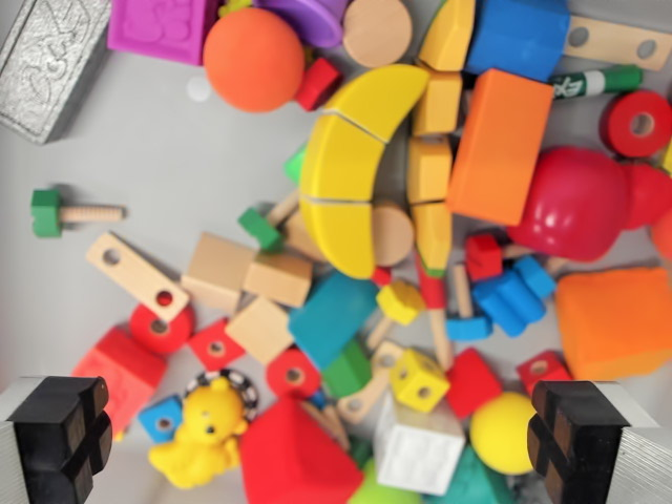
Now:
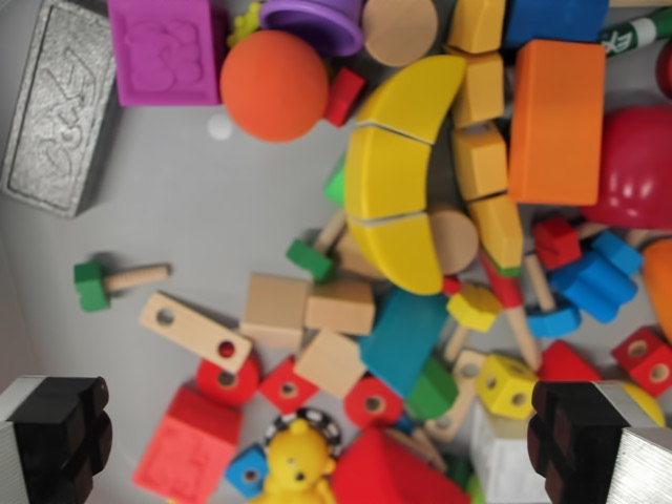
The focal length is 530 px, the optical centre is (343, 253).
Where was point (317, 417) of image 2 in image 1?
[239, 379]
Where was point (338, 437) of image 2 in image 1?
[255, 402]
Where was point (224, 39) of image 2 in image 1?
[216, 8]
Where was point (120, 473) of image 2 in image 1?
hidden
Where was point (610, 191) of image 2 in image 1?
[534, 218]
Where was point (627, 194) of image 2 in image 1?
[549, 223]
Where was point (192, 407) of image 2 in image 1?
[121, 347]
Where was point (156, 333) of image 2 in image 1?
[100, 271]
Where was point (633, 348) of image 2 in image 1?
[535, 366]
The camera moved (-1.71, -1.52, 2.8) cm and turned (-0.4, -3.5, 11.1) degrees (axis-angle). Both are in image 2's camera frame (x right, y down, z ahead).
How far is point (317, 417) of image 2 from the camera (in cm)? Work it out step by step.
Match in image 1: (239, 379)
Lens distortion: small
With the camera's turn undone = (239, 379) rotated by (0.4, 3.5, -11.1) degrees = (298, 388)
Disparity in y = 388 - 417 = -29 px
Pixels from centre = 388 - 253 = 135 px
Depth = (focal length * move down - pixels from centre * move ahead) / disparity = (530 * (-1.52) - 135 * 2.8) / (-29) = (-805.6 - 378) / (-29) = -1183.6 / (-29) = 40.8 cm
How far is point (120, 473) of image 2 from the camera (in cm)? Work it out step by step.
Match in image 1: hidden, so can't triangulate
Depth by eye ≈ 43.6 cm
